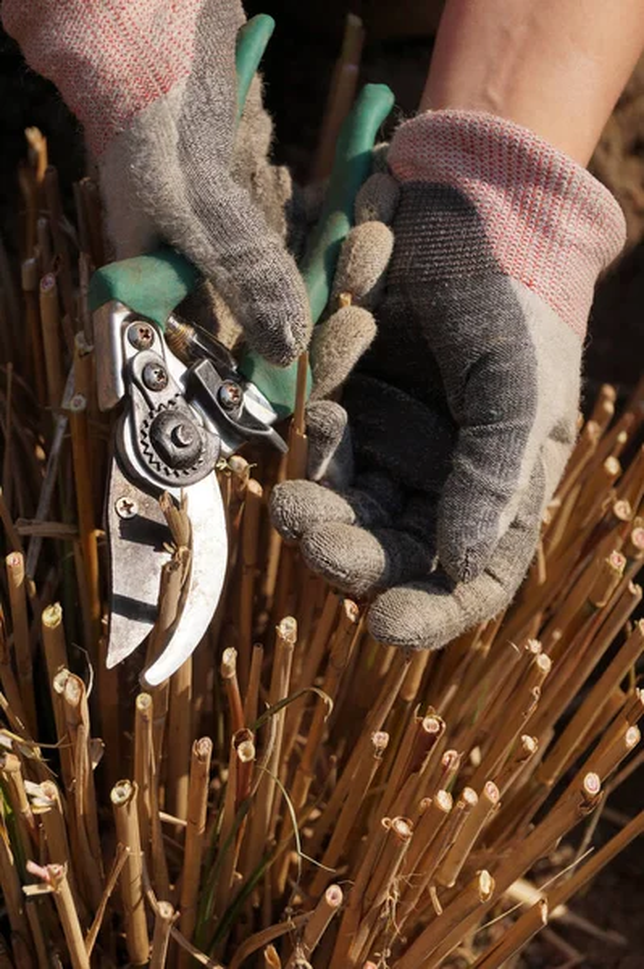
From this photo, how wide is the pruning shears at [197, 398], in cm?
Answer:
5.6 cm
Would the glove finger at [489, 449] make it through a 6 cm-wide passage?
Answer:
Yes
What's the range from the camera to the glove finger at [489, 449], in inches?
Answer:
18.8 in
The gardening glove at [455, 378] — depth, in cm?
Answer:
49.8 cm
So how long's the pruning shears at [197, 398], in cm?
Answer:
19.6 cm
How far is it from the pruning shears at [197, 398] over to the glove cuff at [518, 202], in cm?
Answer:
12.0 cm
